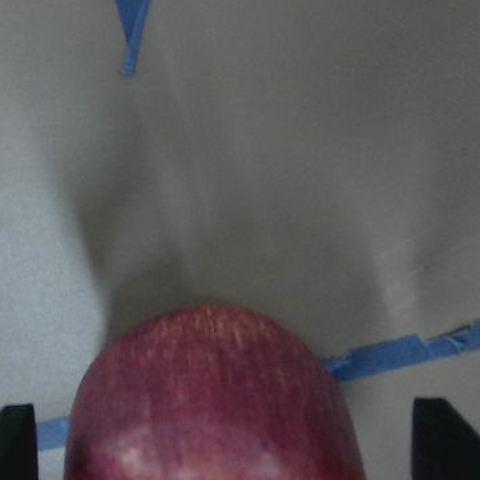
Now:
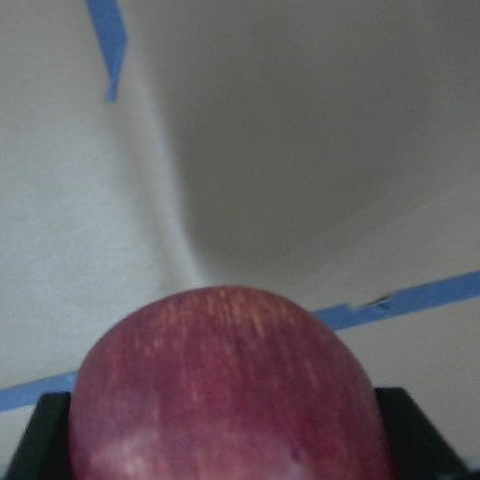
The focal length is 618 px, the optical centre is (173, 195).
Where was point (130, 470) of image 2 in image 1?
moved
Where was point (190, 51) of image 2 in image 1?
[234, 9]
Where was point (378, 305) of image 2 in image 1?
[452, 337]
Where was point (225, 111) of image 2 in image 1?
[274, 88]
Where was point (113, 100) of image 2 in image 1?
[131, 73]
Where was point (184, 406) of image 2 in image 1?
moved
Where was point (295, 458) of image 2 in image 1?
moved
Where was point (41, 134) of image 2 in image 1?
[36, 113]
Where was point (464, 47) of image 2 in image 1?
out of view
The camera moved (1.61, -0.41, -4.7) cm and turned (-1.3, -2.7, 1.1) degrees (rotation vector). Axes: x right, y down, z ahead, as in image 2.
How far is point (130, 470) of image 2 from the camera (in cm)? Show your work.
In image 1: it moved, so can't triangulate
Depth: about 11.9 cm
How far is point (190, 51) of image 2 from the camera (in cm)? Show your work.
In image 1: (234, 9)
Lens distortion: small
Without the rotation = (234, 9) rotated by (1.3, 2.7, -1.1) degrees = (260, -9)
Disparity in x = 260 - 190 = 70 px
Pixels from centre = 260 - 173 = 87 px
Depth = (focal length * move right - pixels from centre * move ahead) / disparity = (618 * 1.61 - 87 * (-4.7)) / 70 = (994.98 - (-408.9)) / 70 = 1403.88 / 70 = 20.1 cm
